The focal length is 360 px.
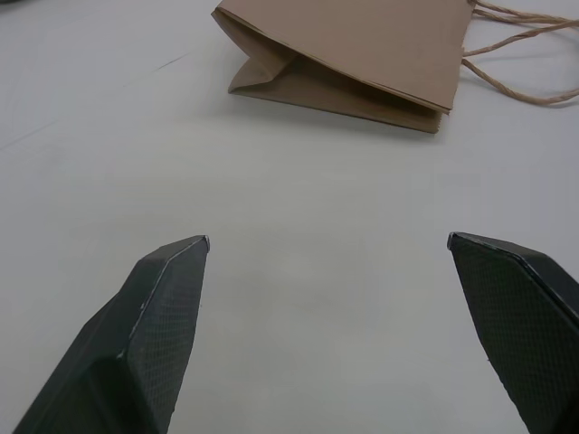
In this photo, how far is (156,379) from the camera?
6.4 cm

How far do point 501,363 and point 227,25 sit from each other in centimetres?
22.8

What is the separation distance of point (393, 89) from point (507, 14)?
0.166 metres

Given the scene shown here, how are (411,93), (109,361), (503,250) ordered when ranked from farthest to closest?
1. (411,93)
2. (503,250)
3. (109,361)

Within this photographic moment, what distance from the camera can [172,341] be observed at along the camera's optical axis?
0.072 metres

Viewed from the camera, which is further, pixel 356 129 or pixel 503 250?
pixel 356 129

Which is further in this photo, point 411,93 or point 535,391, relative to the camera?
point 411,93

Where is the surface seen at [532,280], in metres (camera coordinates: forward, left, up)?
(0.067, -0.046, -0.011)

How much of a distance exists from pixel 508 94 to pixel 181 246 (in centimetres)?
24.9

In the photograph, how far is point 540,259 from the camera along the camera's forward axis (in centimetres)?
7.0

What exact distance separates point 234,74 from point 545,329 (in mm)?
259

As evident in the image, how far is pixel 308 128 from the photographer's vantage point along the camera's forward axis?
0.773 feet

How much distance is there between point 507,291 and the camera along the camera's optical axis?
0.074 metres

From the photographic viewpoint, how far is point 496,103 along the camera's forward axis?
0.776 feet

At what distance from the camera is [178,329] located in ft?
0.247

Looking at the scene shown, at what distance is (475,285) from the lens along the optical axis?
0.290 feet

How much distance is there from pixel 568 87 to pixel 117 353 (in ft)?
0.991

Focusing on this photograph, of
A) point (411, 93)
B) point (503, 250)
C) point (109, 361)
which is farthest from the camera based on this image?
point (411, 93)

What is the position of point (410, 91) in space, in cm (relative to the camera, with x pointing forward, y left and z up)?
(21.2, -7.4, 7.8)

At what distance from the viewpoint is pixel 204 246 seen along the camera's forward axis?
0.096 meters

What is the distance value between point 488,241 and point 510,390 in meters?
0.032

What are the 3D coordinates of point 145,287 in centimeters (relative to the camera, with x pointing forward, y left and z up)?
(6.6, 2.6, -1.2)

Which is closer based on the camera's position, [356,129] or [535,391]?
[535,391]
